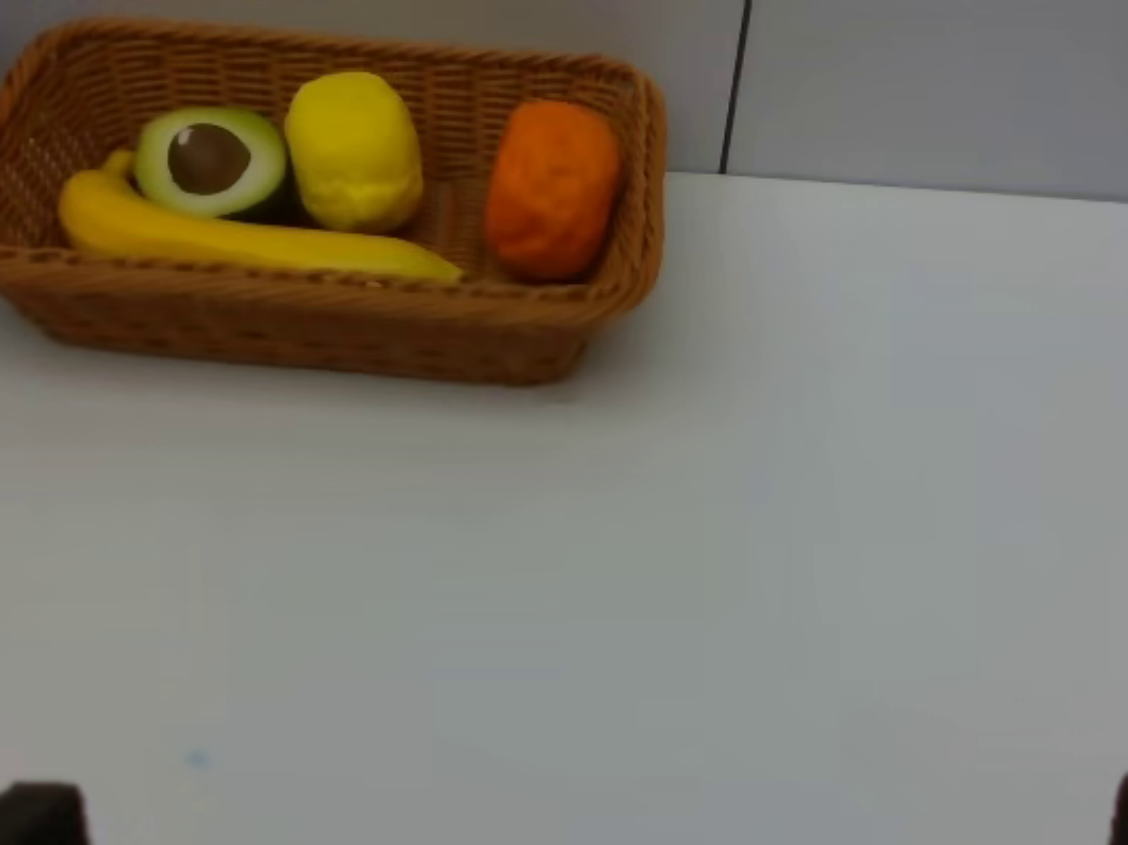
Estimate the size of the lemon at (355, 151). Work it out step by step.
Real span ≈ 7.2 cm
Edge pixels: (337, 75), (374, 232)
Span in the image = √((374 - 337)² + (232 - 75)²) = 161 px
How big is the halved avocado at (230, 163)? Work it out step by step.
Real span ≈ 6.9 cm
Edge pixels: (134, 163), (287, 163)
Span in the image = 287 - 134 = 153 px
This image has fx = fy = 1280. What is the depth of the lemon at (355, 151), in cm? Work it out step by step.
Distance from the camera = focal length × real span / span in the image = 1280 × 7.2 / 161 = 57.2 cm
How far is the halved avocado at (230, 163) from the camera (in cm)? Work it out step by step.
Distance from the camera = focal length × real span / span in the image = 1280 × 6.9 / 153 = 57.7 cm
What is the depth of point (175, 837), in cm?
40.7
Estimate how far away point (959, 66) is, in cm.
63.0
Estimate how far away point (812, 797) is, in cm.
42.6
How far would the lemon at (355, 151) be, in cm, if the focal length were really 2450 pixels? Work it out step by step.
Distance from the camera = focal length × real span / span in the image = 2450 × 7.2 / 161 = 109.6 cm
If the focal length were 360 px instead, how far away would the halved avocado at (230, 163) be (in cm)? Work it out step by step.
Distance from the camera = focal length × real span / span in the image = 360 × 6.9 / 153 = 16.2 cm
